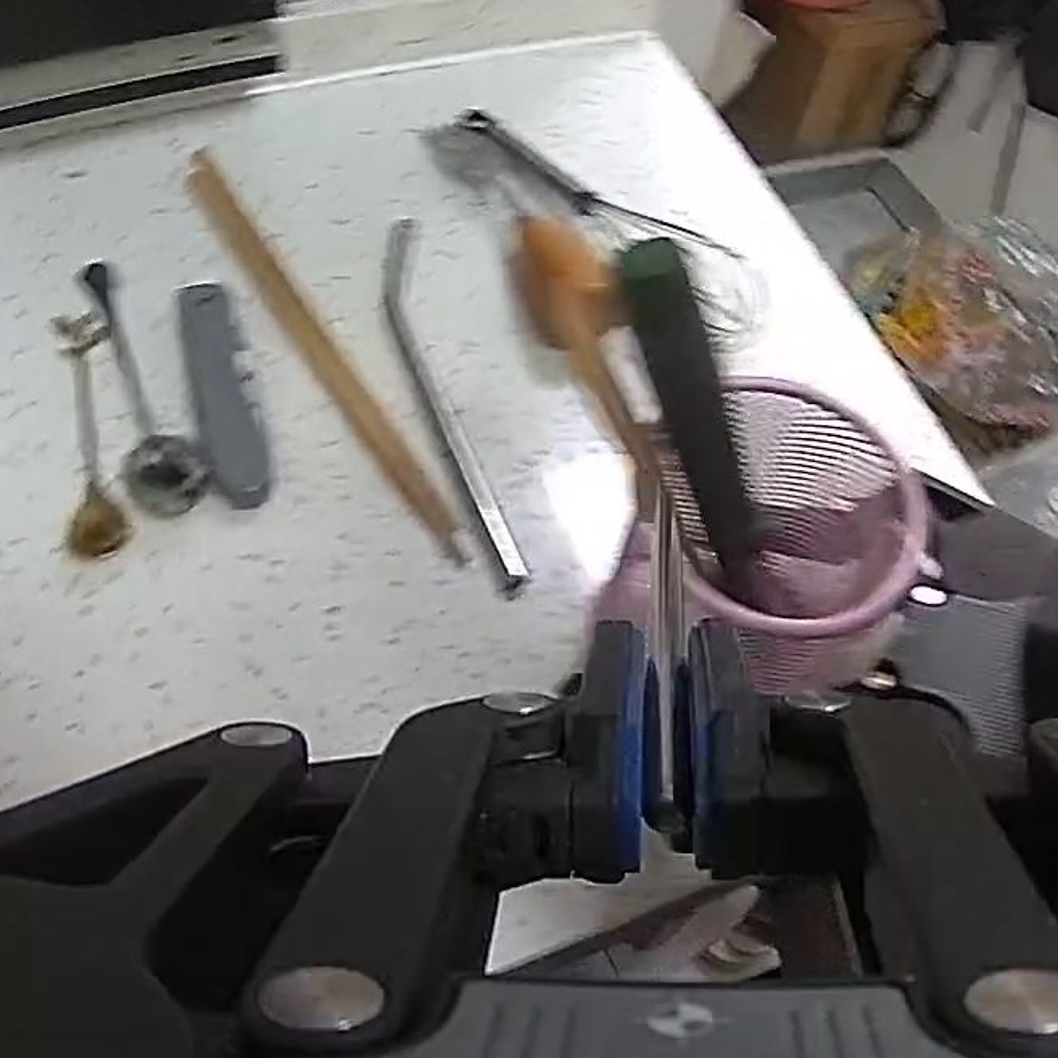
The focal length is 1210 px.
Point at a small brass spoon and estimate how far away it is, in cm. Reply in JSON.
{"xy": [95, 527], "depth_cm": 37.6}
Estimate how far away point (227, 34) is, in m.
0.474
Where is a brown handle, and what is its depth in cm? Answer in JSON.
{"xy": [211, 192], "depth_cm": 48.6}
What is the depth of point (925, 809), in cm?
8.1
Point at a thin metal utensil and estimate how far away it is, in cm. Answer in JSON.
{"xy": [168, 477], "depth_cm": 39.3}
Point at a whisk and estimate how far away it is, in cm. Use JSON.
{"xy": [480, 148], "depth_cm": 53.7}
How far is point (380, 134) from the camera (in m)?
0.534
